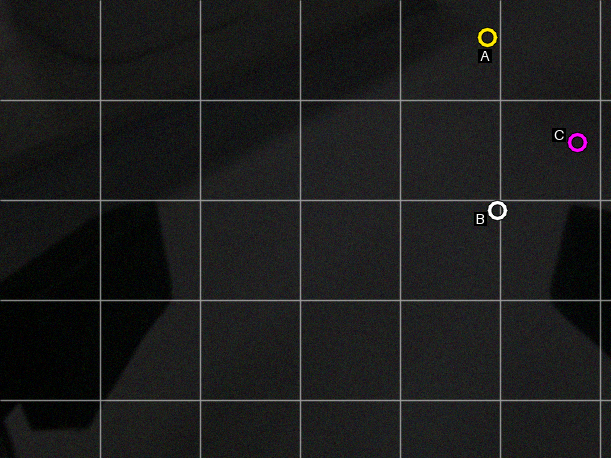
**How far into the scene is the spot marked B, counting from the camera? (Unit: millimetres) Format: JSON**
{"result_mm": 201}

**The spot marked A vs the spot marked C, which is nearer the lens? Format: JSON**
{"result": "spot marked C"}

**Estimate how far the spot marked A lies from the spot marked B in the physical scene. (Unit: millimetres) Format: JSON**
{"result_mm": 174}

